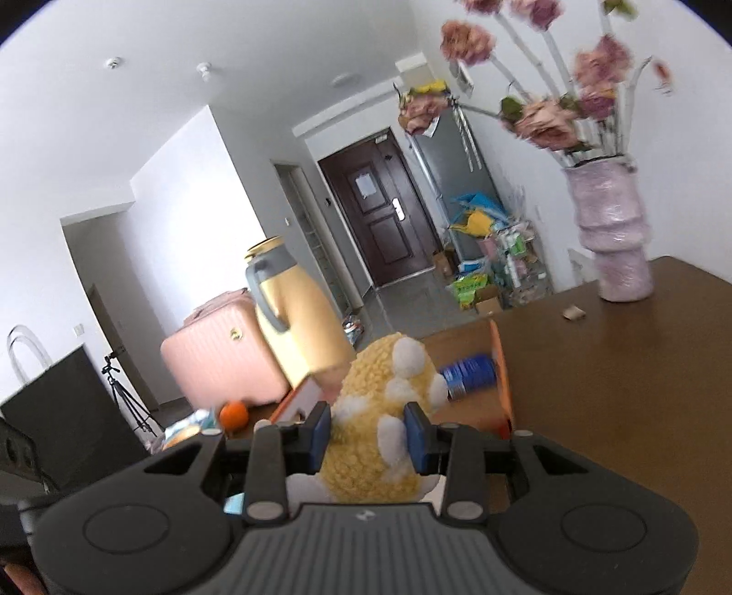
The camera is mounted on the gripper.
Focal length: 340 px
[request] in camera coordinates (x right, y down, z forward), what is the position of the yellow-and-white plush toy? use centimetres.
[reply] 0.0, 5.5, 13.1
[request] Please provide the camera-relative position of the yellow bottle as an (x, y, z) triple in centimetres, using the convention x right, y down, z forward.
[reply] -11.6, -1.3, 57.4
